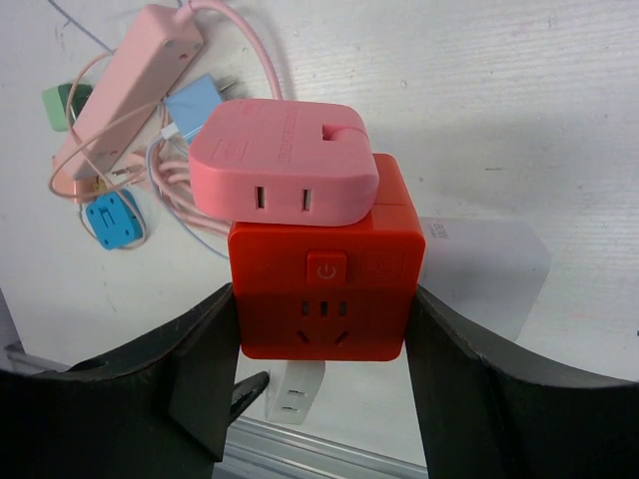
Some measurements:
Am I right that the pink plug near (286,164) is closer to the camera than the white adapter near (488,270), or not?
Yes.
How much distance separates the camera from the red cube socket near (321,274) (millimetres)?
120
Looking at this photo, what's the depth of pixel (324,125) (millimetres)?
129
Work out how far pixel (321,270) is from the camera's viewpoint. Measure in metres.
0.119
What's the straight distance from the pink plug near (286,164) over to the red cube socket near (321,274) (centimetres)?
3.5
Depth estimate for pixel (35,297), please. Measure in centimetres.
56.6
